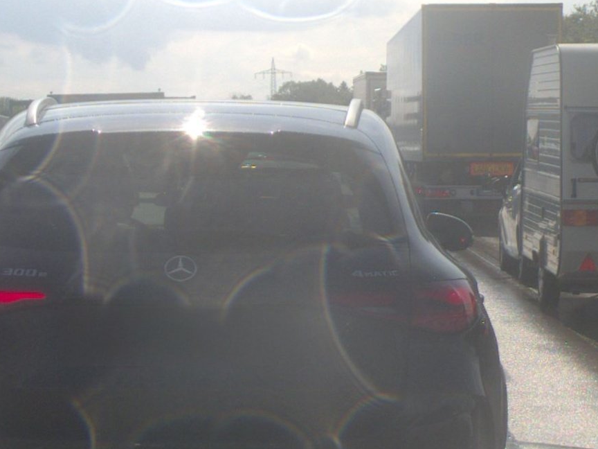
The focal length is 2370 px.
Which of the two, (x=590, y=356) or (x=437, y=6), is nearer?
(x=590, y=356)

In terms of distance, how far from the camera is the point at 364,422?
20.8 ft

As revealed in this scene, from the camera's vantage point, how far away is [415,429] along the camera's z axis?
6.34 metres

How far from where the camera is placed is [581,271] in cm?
1990

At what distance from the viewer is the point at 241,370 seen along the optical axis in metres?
6.31

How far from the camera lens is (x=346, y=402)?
6.34 meters

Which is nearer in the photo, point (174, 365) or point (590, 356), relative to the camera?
point (174, 365)

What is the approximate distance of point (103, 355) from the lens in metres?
6.42

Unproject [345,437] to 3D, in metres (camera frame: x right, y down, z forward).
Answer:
(0.12, 0.56, 6.26)

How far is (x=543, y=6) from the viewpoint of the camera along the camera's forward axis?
42736mm

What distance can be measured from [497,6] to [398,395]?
36.8m

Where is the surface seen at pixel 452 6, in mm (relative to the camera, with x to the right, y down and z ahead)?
(2775, -3894, 42722)

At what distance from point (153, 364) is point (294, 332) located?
0.39 meters

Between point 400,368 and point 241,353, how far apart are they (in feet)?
1.40

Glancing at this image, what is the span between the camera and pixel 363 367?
6.25m

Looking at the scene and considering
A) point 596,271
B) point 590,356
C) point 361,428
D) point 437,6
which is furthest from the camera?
point 437,6

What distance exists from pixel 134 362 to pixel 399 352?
0.71 meters

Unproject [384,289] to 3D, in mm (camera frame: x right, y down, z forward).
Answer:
(234, 177, 6472)

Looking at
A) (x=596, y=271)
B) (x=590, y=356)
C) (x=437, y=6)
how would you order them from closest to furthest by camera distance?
(x=590, y=356) < (x=596, y=271) < (x=437, y=6)

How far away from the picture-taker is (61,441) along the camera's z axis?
6.29 m

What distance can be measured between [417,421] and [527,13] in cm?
3665

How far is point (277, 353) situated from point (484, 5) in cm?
3671
